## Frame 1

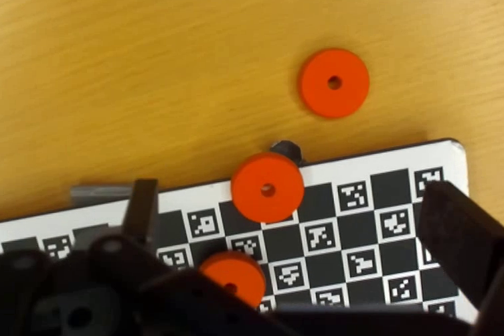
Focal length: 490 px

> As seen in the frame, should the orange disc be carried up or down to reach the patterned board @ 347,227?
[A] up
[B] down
B
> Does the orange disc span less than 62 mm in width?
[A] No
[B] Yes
B
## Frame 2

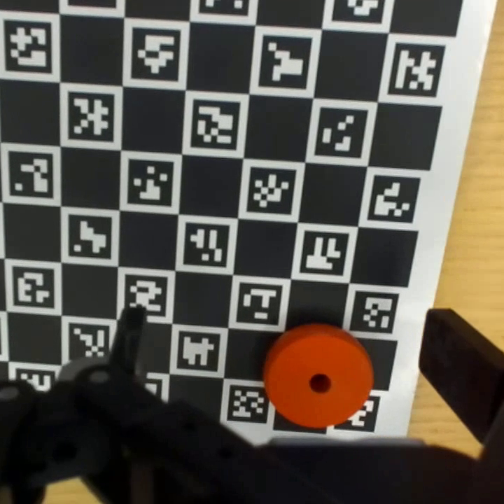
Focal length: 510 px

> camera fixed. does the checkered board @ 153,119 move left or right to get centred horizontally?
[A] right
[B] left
A
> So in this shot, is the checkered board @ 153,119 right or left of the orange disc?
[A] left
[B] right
A
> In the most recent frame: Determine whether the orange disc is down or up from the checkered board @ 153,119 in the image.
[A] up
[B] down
B
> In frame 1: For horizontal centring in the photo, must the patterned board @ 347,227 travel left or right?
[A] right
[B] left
B
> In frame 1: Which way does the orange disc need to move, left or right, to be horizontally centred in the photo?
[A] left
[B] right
A
